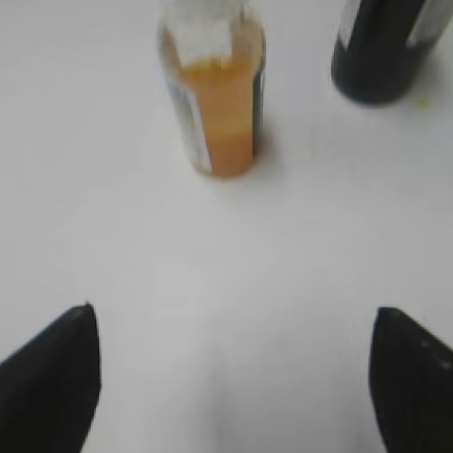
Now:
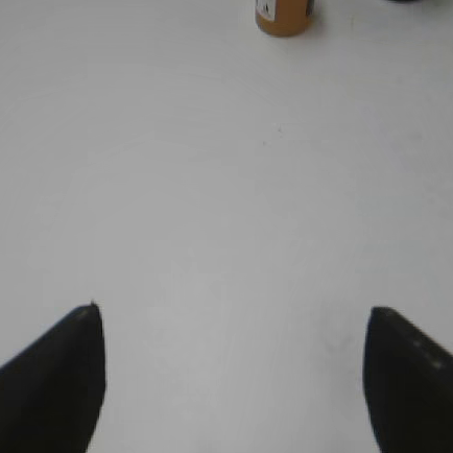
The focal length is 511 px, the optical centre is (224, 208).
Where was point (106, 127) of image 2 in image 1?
out of view
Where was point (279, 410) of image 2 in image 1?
out of view
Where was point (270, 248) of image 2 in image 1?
out of view
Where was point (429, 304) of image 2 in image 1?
out of view
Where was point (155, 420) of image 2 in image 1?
out of view
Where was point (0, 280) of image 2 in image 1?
out of view
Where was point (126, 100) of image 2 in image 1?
out of view
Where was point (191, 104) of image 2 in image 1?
hidden
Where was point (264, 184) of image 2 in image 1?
out of view
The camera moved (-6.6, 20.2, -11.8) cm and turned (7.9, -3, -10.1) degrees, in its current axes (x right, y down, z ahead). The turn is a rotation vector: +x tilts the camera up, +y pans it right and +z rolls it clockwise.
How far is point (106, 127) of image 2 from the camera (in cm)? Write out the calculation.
Same point in image 1: out of view, so can't triangulate
Depth by eye: about 39.6 cm
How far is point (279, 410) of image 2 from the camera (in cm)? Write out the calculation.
Same point in image 1: out of view, so can't triangulate
Depth by eye: about 29.0 cm
